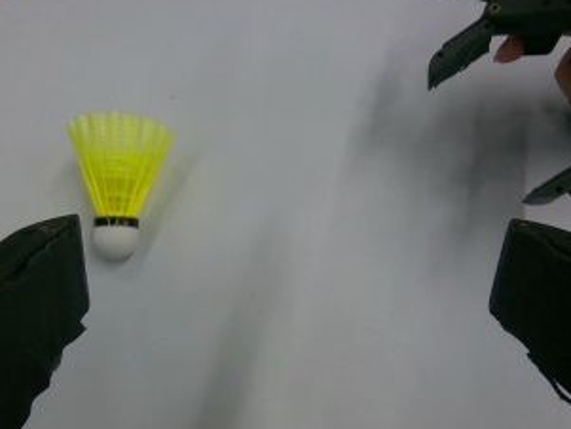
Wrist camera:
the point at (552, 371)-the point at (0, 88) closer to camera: the point at (552, 371)
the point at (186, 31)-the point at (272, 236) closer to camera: the point at (272, 236)
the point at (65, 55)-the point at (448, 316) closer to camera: the point at (448, 316)
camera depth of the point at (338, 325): 24.7 cm
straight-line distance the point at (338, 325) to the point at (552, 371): 17.2 cm
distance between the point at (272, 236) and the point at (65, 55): 22.6 cm
